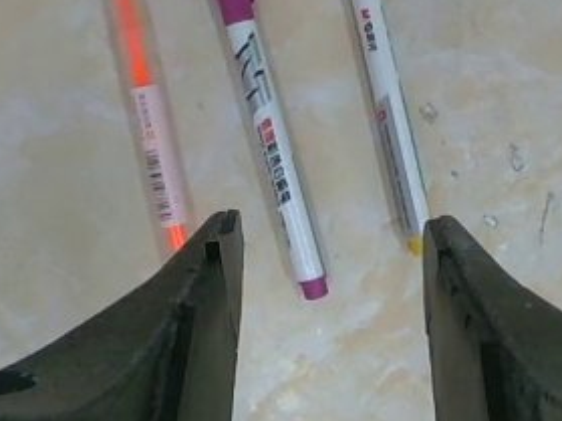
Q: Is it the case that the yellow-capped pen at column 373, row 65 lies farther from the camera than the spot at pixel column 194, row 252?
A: yes
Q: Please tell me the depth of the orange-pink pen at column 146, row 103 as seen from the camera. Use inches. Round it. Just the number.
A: 11
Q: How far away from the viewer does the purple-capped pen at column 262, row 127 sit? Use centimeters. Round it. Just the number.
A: 27
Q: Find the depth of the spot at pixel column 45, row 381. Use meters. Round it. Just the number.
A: 0.08
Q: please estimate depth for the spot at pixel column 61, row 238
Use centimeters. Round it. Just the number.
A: 28
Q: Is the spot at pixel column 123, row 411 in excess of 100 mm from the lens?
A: no
